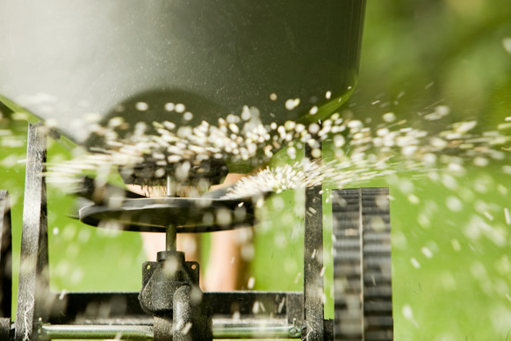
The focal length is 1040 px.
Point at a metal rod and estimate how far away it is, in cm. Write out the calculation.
Location: (148, 330)
Edge pixels: (41, 332), (299, 330)
Size in the image = √((299 − 41)² + (332 − 330)²) = 258 px
True size ≈ 28.8 cm
Distance = focal length × true size ÷ size in the image = 1040 × 28.8 ÷ 258 = 116.1 cm
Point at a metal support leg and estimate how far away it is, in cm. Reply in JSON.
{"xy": [34, 257], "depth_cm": 117.6}
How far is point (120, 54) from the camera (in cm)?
111.5
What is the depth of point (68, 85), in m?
1.136
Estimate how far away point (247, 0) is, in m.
1.109
